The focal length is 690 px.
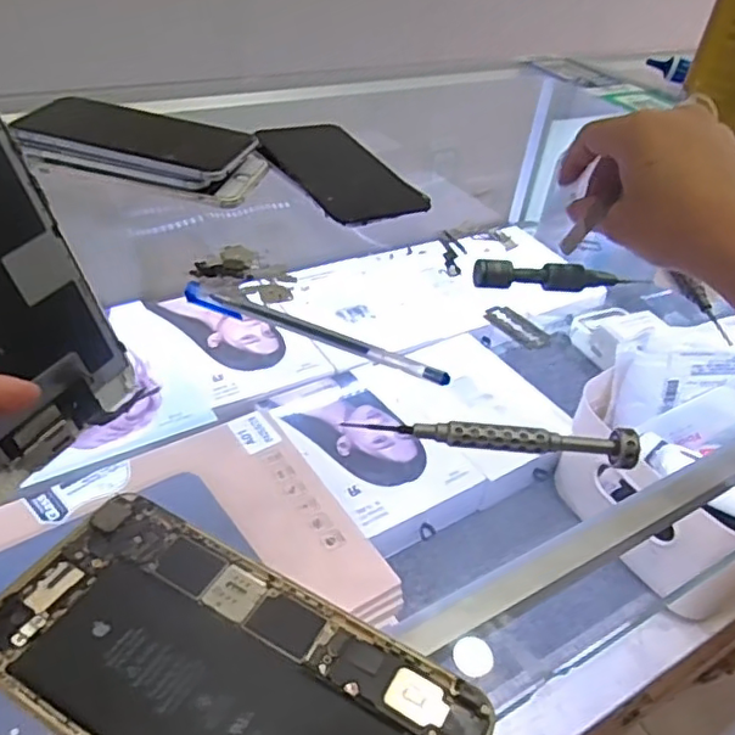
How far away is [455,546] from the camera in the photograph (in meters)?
0.599

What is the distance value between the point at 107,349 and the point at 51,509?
0.297m

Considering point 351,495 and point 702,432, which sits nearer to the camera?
point 351,495

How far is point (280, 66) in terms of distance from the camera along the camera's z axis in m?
2.178

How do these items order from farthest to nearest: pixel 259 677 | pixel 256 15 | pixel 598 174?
pixel 256 15, pixel 598 174, pixel 259 677

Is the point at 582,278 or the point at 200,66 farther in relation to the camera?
the point at 200,66

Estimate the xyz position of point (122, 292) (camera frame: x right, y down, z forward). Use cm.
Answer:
(-25.5, -7.8, 71.9)

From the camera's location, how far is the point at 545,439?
0.306m

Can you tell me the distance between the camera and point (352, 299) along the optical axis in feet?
2.547

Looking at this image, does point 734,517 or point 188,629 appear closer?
point 188,629

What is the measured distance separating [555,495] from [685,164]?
1.308 feet

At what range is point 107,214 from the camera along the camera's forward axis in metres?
0.686

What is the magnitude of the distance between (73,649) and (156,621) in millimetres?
26

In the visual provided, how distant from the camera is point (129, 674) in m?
0.214

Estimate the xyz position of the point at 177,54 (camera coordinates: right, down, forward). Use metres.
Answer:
(-0.587, -0.966, 2.131)

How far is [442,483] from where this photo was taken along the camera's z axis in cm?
59.7

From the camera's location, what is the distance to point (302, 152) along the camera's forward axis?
51.5cm

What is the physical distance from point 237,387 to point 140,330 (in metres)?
0.126

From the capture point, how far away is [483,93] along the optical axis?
200.4 cm

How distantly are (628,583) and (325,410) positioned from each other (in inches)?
12.04

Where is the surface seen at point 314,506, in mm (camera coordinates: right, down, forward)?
(-40, 105, 523)

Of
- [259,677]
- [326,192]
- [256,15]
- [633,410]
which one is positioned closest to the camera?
[259,677]

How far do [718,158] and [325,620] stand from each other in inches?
10.28
